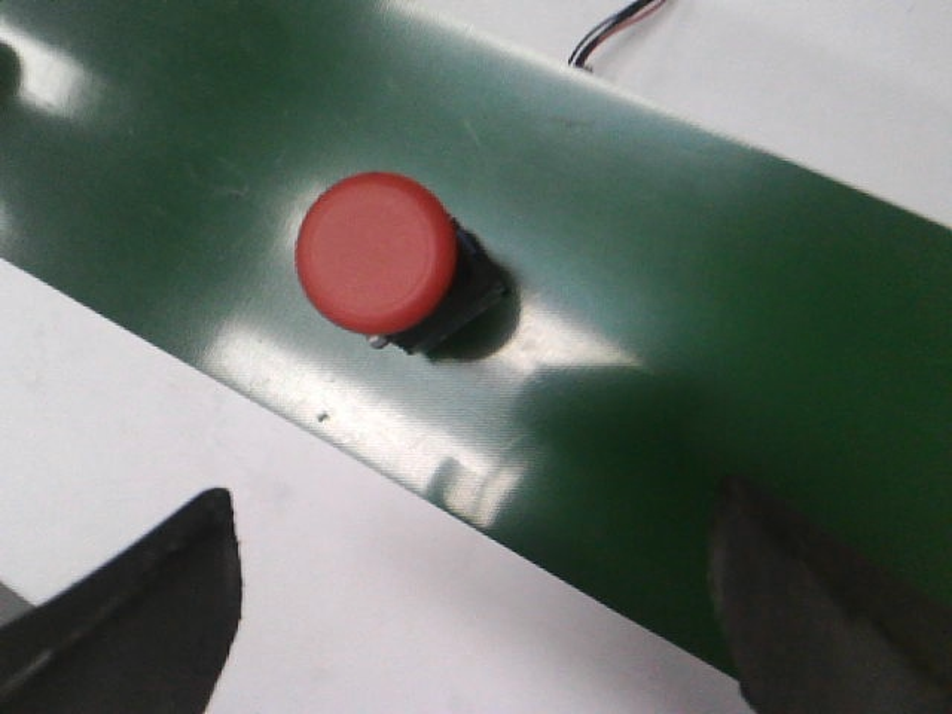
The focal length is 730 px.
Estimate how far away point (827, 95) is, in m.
0.288
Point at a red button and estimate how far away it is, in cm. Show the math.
Pixel: (375, 256)
Opposite edges: (376, 173), (376, 333)
Span in the image = 333 - 173 = 160 px
True span ≈ 3.3 cm
Distance = focal length × true span / span in the image = 730 × 3.3 / 160 = 15.1 cm
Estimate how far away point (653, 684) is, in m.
0.288
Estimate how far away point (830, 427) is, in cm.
21.6
